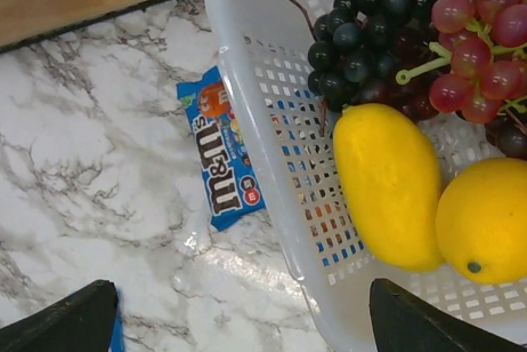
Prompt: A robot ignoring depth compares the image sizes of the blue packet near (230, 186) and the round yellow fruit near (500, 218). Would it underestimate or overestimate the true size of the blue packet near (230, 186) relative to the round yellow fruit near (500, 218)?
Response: underestimate

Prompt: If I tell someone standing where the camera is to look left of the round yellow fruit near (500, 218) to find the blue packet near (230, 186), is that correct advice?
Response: yes

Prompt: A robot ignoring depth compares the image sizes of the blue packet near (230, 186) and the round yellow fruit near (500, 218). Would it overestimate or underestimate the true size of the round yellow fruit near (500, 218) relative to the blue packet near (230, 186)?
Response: overestimate

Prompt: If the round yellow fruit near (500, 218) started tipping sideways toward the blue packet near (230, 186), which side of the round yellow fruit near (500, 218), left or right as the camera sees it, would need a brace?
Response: left

